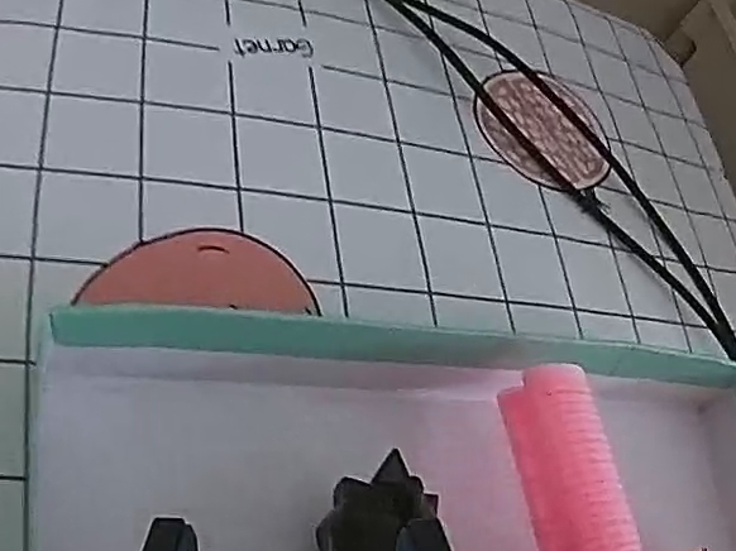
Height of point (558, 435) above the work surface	3 centimetres
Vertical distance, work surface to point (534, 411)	3 centimetres
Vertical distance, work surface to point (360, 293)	0 centimetres
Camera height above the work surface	18 centimetres
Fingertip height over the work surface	5 centimetres
